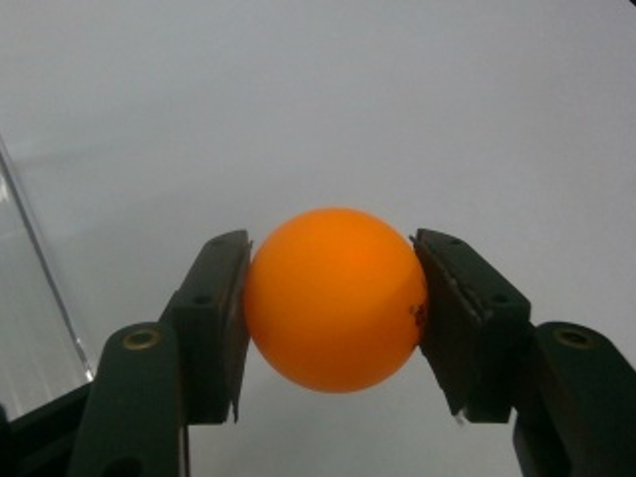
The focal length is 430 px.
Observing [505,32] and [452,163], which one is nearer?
[452,163]

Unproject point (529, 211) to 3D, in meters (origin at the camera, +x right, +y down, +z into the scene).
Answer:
(0.132, -0.017, 0.278)

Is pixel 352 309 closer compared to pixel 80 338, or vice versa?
pixel 352 309

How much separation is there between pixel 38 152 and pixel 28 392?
0.113 meters

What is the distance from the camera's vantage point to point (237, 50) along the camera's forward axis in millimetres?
269

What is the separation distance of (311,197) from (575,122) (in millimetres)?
229

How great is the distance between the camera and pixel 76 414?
0.063 m

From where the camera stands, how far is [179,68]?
0.249 metres

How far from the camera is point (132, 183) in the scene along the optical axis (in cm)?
20.9

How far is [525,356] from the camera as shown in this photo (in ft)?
0.232

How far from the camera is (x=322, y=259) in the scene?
3.24 inches

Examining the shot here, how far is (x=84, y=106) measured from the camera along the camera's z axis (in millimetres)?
220

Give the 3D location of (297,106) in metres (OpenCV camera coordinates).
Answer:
(-0.013, -0.081, 0.263)

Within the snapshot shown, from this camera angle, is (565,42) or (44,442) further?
(565,42)

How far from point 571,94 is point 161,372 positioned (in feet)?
1.274

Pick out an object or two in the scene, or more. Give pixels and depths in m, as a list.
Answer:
- orange ball (332, 299): 0.080 m

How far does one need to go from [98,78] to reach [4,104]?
0.158 ft

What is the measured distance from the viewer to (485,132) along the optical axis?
0.987 feet
